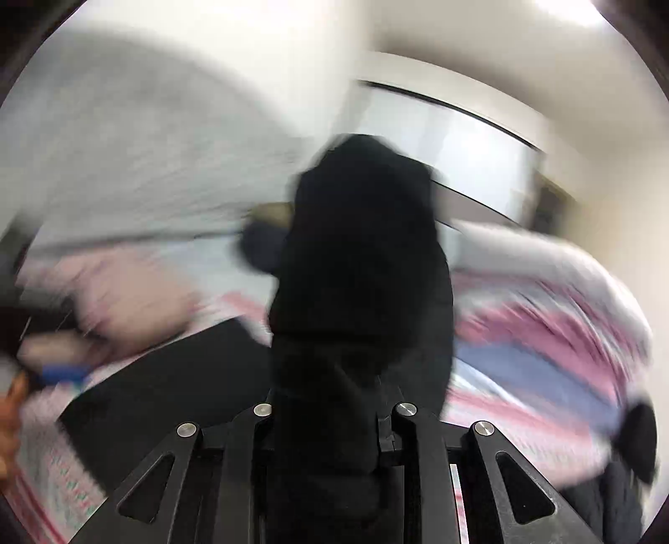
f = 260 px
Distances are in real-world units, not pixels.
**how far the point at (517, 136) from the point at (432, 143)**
0.82 m or so.

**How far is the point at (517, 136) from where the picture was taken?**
About 1.52 m from the camera.

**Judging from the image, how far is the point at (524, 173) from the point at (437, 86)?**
Looks like 1.07 m.

